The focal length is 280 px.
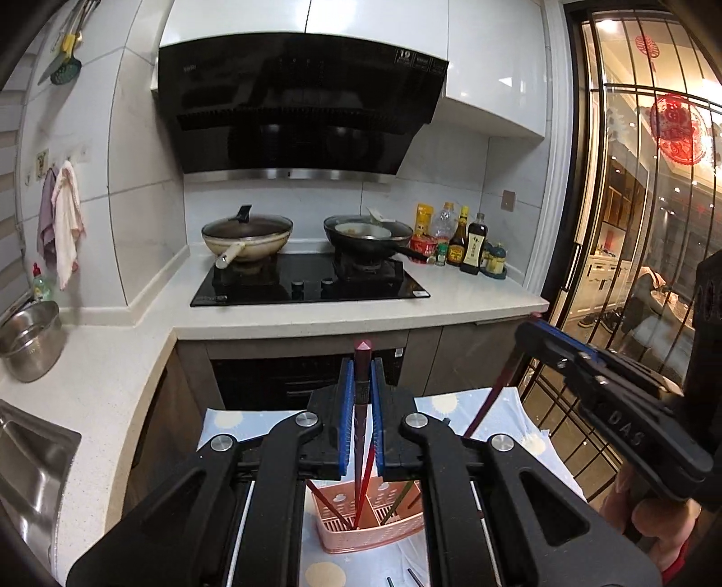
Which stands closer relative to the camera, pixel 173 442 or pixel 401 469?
pixel 401 469

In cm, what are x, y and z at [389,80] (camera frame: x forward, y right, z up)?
(65.4, 8.4, 63.9)

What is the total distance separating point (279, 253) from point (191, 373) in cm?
62.3

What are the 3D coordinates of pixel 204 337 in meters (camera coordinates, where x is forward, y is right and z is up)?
(0.638, -0.412, -0.117)

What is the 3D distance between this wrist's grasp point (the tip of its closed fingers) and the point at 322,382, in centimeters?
74.6

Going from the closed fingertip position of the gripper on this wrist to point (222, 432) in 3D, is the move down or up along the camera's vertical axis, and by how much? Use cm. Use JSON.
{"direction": "down", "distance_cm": 22.4}

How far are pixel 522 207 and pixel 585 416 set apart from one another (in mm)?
1230

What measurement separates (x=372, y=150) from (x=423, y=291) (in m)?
0.578

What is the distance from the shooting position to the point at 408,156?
1.146 meters

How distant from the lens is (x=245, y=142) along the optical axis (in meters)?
0.841

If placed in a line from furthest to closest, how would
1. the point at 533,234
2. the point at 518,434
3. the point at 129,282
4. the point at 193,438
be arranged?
the point at 533,234 → the point at 193,438 → the point at 129,282 → the point at 518,434

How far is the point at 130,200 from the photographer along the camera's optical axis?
0.534 m

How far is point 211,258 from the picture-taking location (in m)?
1.045

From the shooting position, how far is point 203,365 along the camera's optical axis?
68.7cm

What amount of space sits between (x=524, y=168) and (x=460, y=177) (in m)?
0.345

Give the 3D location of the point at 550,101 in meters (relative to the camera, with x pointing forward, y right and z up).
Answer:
(0.740, 0.781, 0.794)

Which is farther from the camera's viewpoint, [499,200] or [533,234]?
[499,200]

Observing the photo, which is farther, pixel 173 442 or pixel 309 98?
pixel 309 98

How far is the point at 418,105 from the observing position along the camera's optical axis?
2.387ft

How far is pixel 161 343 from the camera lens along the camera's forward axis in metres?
0.537

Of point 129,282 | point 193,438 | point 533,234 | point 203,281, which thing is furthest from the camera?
point 533,234

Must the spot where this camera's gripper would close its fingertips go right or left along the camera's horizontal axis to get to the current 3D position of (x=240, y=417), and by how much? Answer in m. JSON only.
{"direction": "left", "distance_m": 0.234}

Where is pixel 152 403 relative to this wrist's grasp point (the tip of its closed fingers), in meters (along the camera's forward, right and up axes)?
(0.306, -0.449, -0.202)

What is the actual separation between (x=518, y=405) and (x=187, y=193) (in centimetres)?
137.9

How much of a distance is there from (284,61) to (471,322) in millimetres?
989

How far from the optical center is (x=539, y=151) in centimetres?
89.0

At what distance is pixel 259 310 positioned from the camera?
0.728 metres
